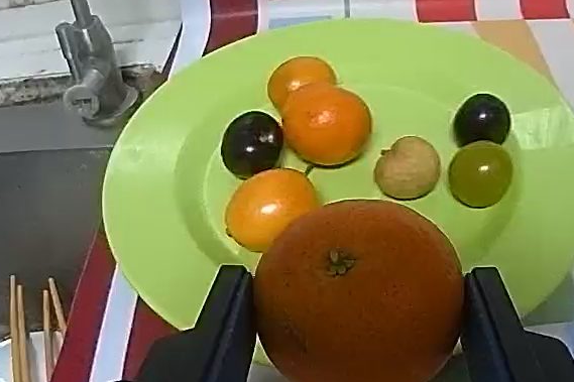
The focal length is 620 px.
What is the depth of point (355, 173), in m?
0.285
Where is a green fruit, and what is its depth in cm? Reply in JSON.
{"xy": [478, 174], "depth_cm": 25.2}
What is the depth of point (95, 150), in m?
0.339
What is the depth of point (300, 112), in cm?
27.1
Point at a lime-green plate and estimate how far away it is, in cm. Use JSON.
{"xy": [164, 194], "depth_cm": 26.7}
